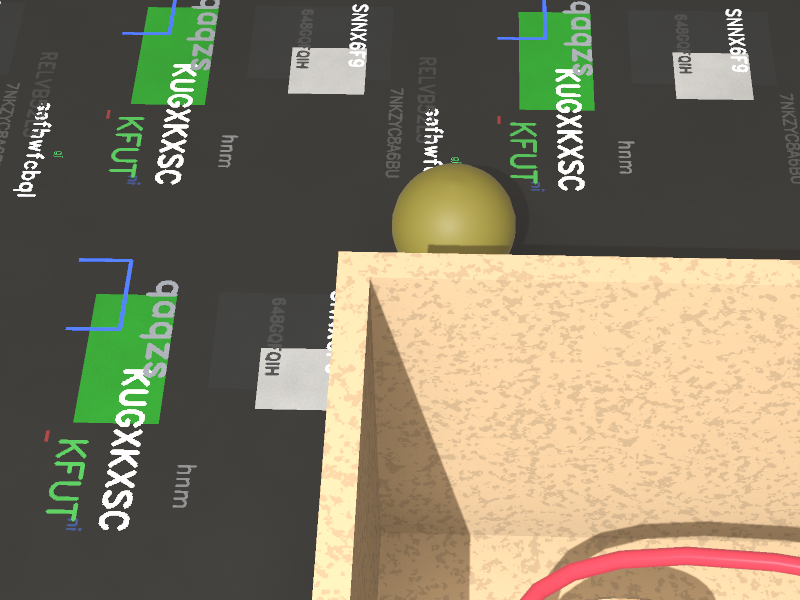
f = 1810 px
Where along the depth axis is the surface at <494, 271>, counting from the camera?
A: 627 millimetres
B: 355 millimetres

A

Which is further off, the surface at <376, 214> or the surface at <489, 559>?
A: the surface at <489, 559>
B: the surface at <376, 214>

B

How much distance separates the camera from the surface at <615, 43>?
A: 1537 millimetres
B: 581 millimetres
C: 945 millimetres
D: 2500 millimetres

C

